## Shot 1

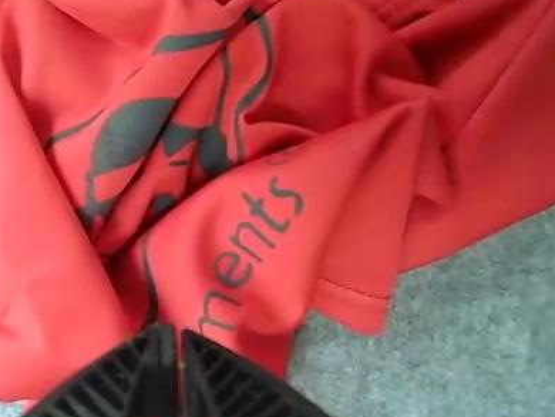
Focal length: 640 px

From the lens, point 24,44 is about 7.6 inches away.
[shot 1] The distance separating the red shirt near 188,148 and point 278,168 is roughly 1.4 inches.
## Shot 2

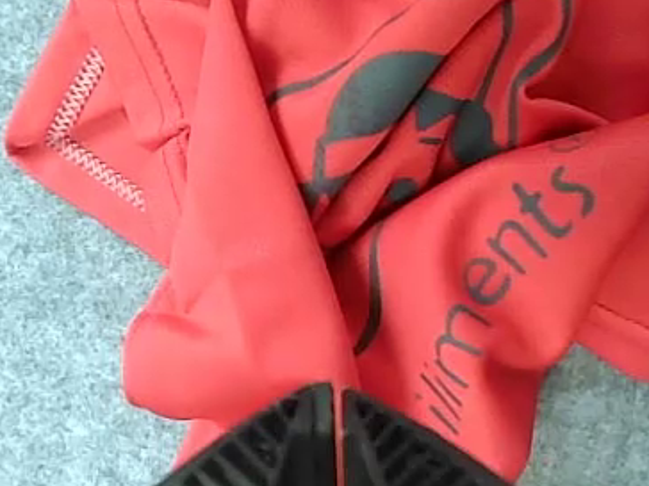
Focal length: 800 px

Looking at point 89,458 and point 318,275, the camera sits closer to point 318,275.
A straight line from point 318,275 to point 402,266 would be 0.9 inches long.
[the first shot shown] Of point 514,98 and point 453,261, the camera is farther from point 453,261.
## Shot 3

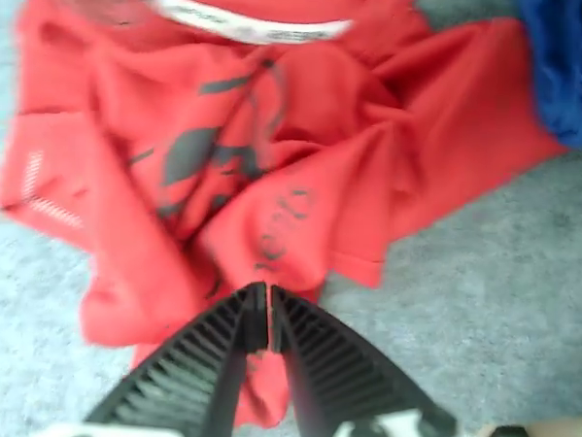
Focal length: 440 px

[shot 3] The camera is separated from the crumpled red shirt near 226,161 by 7.5 inches.
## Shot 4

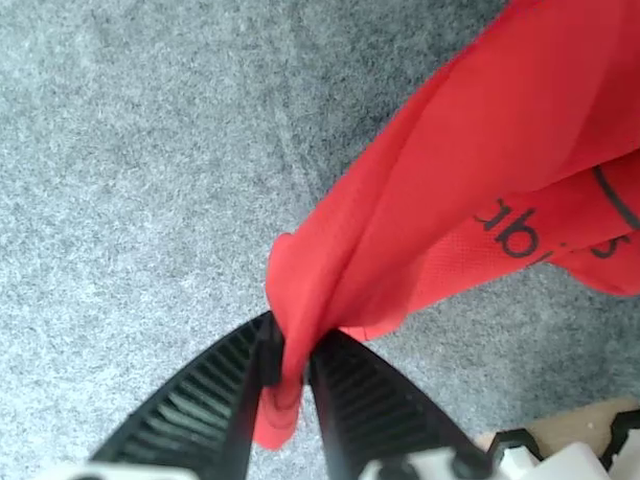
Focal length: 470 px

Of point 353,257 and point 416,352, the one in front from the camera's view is point 353,257.
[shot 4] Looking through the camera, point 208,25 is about 7.2 inches away.
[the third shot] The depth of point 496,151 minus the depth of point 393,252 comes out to -1.6 inches.
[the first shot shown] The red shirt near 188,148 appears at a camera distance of 8.0 inches.
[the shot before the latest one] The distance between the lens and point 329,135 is 7.4 inches.
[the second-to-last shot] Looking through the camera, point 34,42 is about 7.6 inches away.
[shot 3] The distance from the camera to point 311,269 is 7.7 inches.
